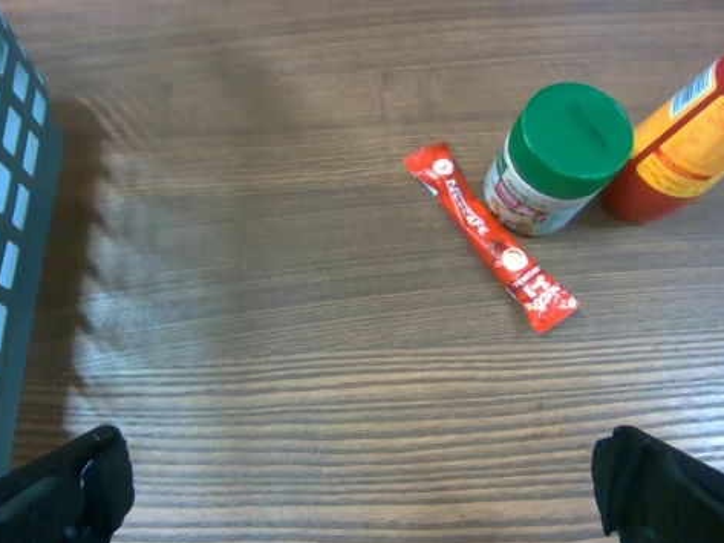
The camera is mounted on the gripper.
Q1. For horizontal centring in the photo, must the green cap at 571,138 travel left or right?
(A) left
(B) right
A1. A

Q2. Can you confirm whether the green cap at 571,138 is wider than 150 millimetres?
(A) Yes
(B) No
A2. B

